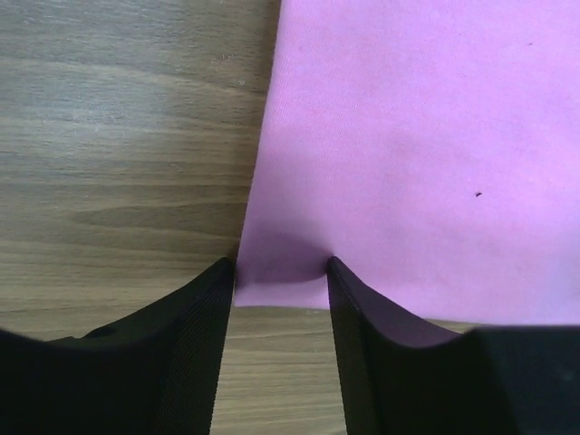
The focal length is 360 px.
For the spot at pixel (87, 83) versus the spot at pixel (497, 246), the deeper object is the spot at pixel (497, 246).
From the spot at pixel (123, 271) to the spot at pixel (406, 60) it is 0.134 meters.
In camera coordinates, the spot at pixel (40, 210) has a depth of 0.128 meters.
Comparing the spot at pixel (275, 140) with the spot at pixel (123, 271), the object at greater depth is the spot at pixel (123, 271).
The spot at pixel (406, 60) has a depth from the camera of 0.115 meters.
